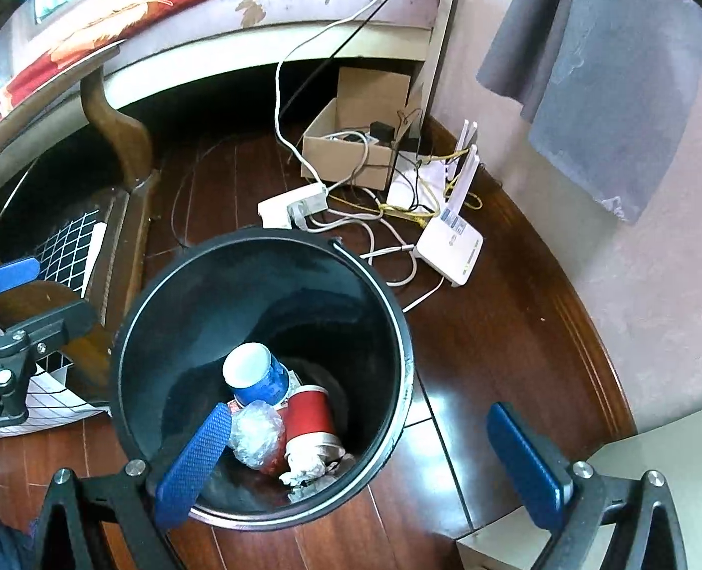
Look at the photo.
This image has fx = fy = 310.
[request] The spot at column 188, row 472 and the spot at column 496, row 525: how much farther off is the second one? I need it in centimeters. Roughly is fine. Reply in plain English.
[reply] Something like 22 centimetres.
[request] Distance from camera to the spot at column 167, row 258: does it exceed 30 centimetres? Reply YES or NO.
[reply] YES.
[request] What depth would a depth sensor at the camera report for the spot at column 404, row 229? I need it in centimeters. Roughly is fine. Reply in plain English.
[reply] 60 centimetres or so.
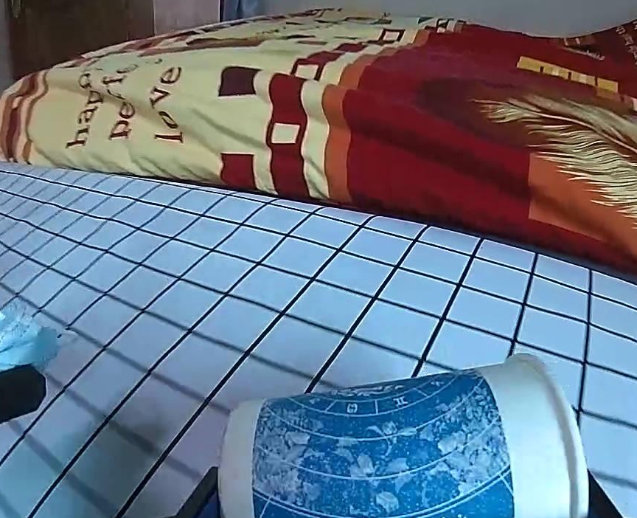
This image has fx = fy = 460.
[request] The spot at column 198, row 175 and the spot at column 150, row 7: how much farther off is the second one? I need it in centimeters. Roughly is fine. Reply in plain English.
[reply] Something like 187 centimetres.
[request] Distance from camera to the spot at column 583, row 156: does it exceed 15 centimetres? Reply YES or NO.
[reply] YES.
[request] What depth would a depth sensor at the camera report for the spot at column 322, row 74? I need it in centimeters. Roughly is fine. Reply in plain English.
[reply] 43 centimetres or so.
